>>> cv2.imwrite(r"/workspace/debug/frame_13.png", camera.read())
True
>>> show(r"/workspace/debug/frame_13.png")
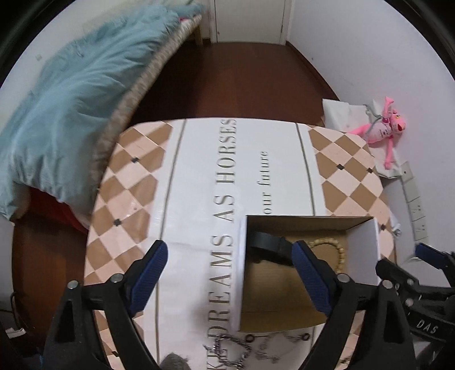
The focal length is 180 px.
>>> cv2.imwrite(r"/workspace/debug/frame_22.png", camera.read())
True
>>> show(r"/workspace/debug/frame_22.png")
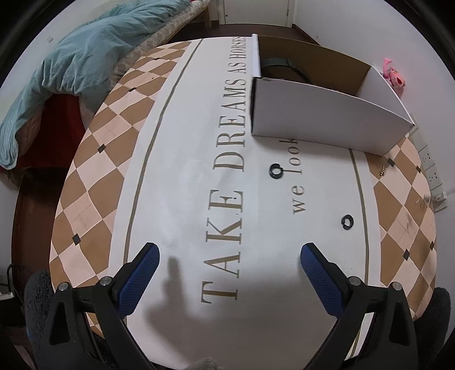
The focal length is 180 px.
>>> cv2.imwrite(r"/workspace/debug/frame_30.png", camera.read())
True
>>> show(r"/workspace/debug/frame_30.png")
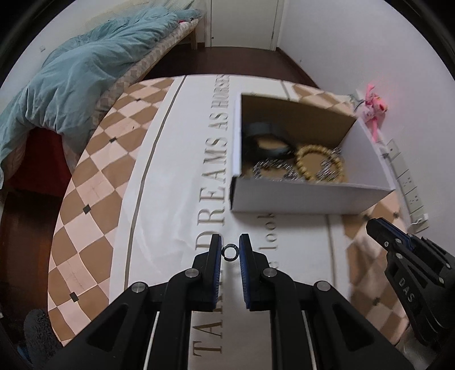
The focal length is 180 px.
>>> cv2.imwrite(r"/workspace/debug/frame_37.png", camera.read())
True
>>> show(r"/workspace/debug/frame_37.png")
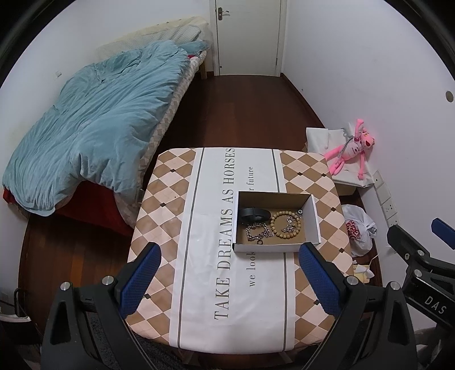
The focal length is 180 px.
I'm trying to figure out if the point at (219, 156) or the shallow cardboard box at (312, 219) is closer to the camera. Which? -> The shallow cardboard box at (312, 219).
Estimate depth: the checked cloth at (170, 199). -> 18 inches.
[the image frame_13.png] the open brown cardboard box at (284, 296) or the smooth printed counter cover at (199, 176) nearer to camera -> The open brown cardboard box.
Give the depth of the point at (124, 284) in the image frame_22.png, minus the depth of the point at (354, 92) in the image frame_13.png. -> -27 inches.
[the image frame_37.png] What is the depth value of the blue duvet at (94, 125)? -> 16 inches.
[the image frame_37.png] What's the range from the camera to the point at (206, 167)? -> 20 inches.
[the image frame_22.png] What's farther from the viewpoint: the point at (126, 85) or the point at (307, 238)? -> The point at (126, 85).
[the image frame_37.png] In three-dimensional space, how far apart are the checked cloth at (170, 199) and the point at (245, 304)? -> 13 inches.
